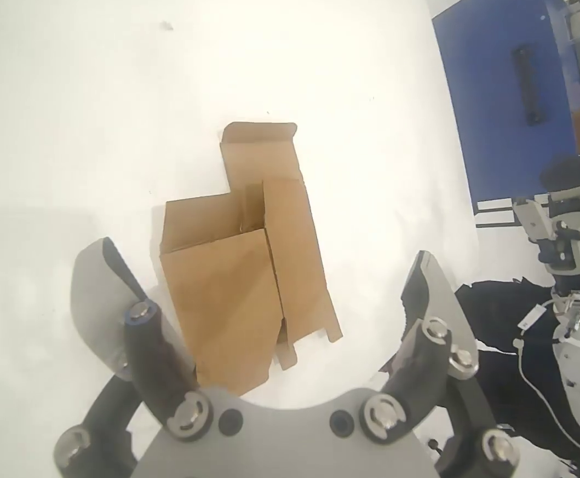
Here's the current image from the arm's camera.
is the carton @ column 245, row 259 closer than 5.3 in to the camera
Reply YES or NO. NO
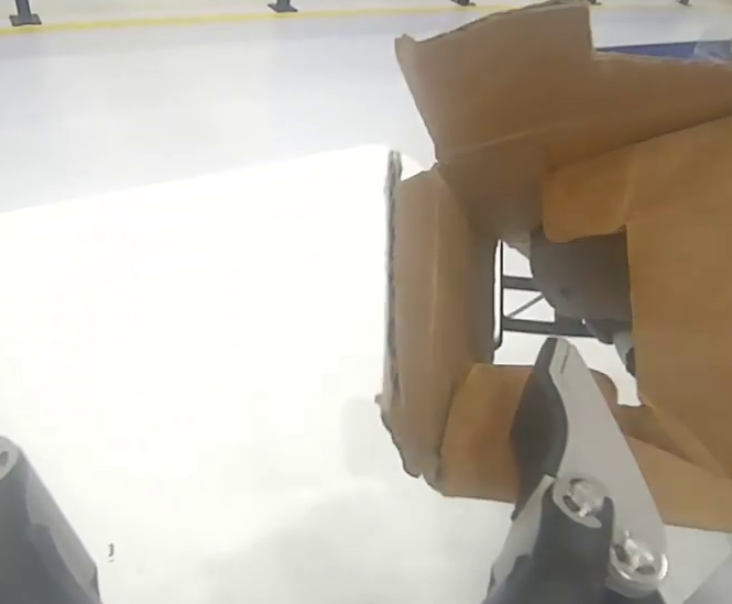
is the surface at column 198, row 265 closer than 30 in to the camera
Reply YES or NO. YES
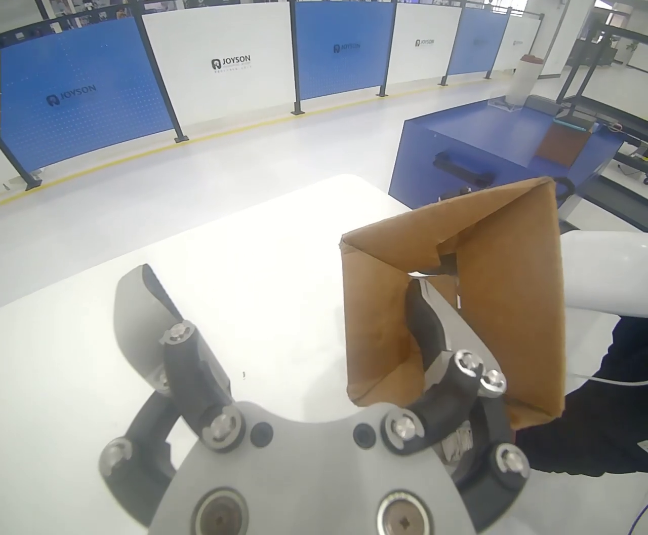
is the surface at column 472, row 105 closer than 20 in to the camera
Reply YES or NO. NO
